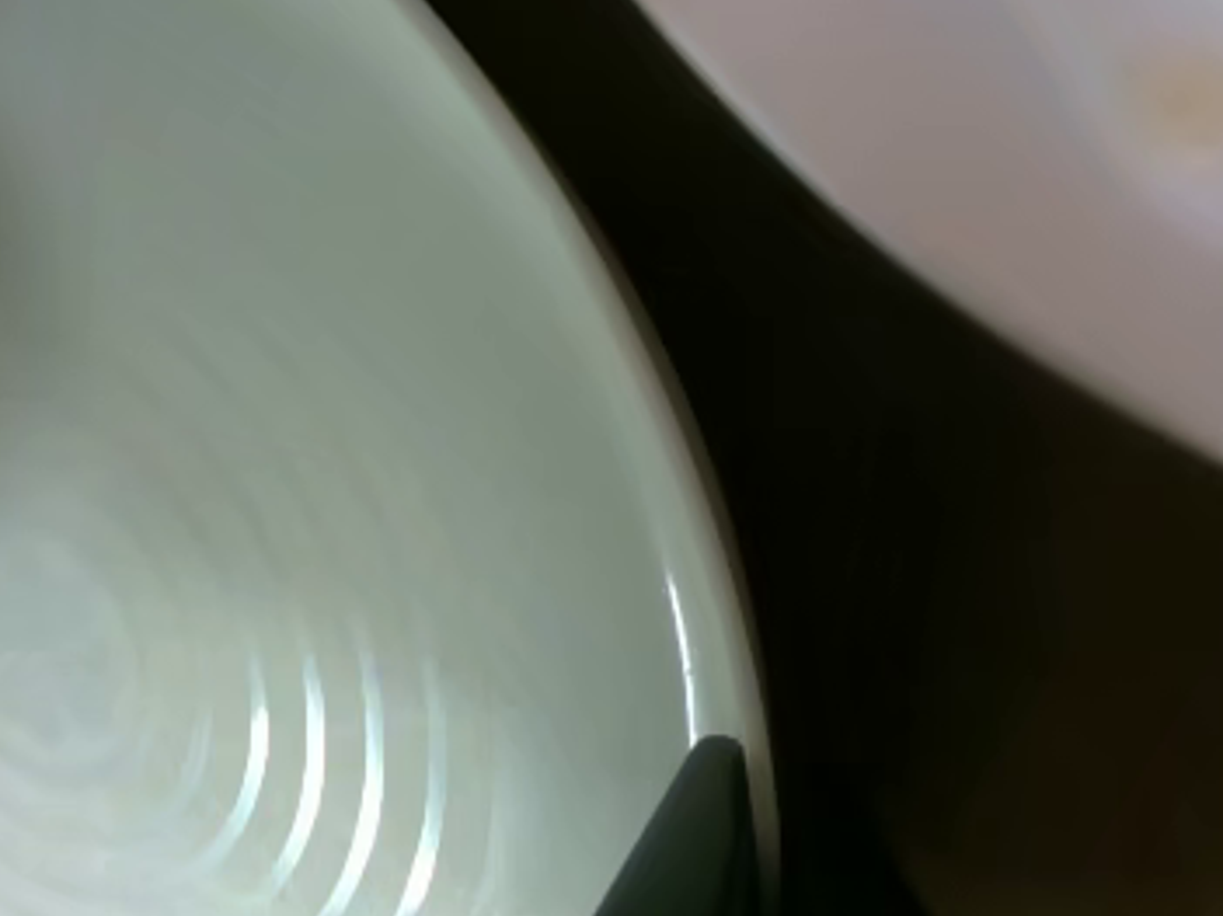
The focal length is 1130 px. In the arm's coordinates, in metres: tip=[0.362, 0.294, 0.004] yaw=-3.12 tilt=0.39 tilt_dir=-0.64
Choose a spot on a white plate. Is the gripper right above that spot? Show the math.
White plate: at (203, 684)
Where the gripper would land: (808, 720)
Error right in the image ≈ -0.071 m
Error up in the image ≈ -0.006 m (measured in the arm's xy plane; from this camera angle, the point appears above the landing spot)
Image right, in the arm's axes = (cos(yaw), sin(yaw)) = (cos(-3.12), sin(-3.12)) = (-1.000, -0.022)
Image up, in the arm's axes = (-sin(yaw), cos(yaw)) = (0.022, -1.000)
Move = error right · image right + error up · image up = -0.071 · (-1.000, -0.022) + (-0.006) · (0.022, -1.000) = (0.071, 0.008) m
Target = tip + move = (0.362, 0.294) + (0.071, 0.008) = (0.433, 0.302) m
Distance to move = √(0.071² + 0.008²) = 0.071 m
Lined up (within 0.02 m)? 0.071 ≥ 0.02, so no
